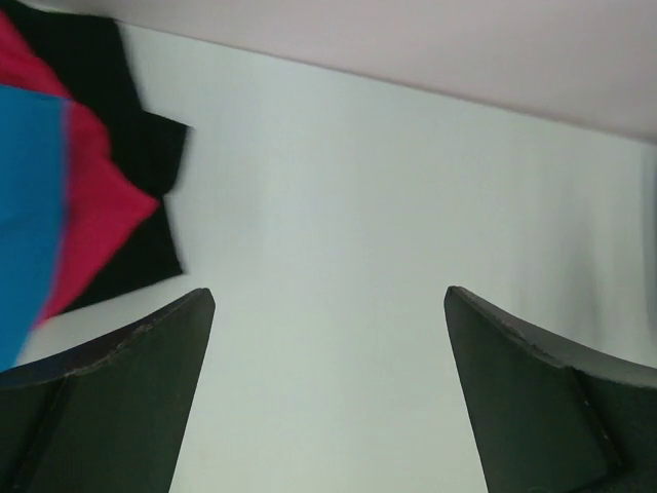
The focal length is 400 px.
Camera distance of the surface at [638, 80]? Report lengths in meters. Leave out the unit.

0.451

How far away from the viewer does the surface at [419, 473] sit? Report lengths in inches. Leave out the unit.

17.1

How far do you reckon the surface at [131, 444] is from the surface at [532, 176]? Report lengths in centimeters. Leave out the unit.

55.7

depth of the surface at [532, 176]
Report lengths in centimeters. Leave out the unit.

52.9

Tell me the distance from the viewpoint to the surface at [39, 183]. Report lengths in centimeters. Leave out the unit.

26.6

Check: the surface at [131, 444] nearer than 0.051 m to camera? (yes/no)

no

